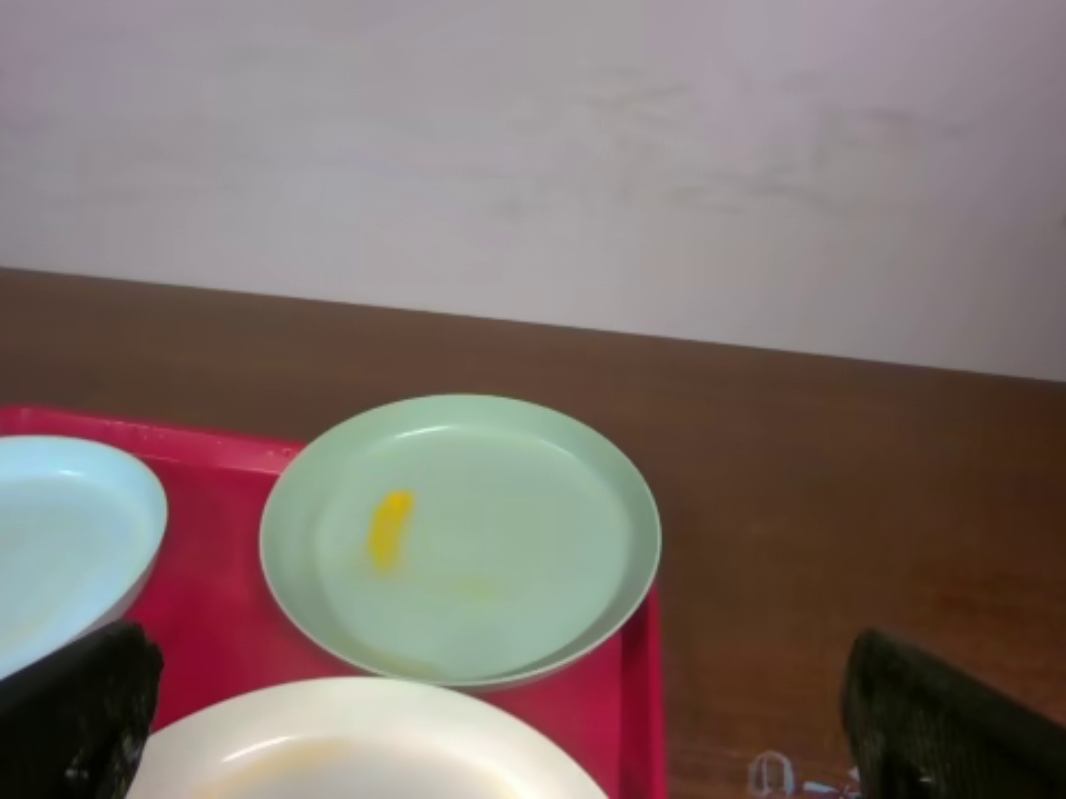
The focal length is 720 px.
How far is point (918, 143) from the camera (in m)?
0.52
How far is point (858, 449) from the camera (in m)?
0.47
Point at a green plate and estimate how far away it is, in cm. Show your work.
Position in the image: (514, 584)
Edges: (263, 541), (658, 541)
Size in pixels = 658 - 263 = 395 px
True size ~ 18.4 cm
Distance from the camera = focal length * true size / size in pixels = 720 * 18.4 / 395 = 33.5 cm
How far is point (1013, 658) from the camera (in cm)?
32.0
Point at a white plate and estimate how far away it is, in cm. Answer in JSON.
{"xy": [352, 735], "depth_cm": 25.3}
